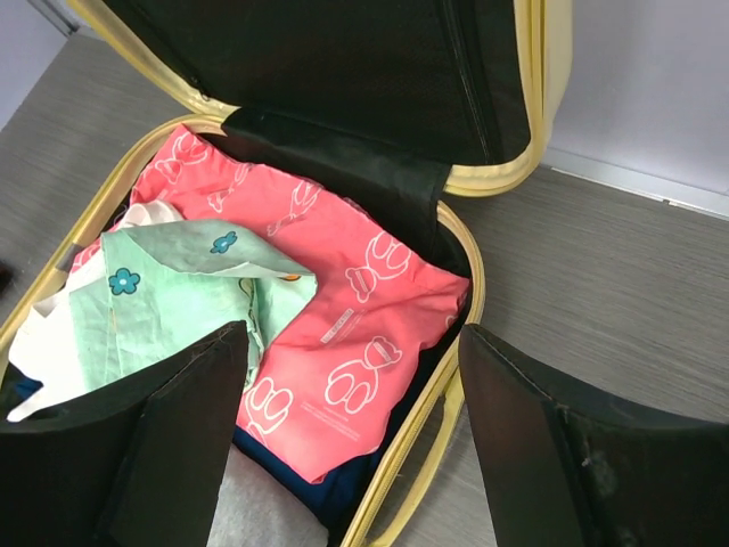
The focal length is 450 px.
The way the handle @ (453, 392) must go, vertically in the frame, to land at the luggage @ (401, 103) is up.
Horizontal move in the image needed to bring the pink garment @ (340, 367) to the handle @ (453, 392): right.
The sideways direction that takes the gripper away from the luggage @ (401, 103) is left.
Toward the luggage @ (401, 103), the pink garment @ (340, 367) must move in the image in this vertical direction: up.
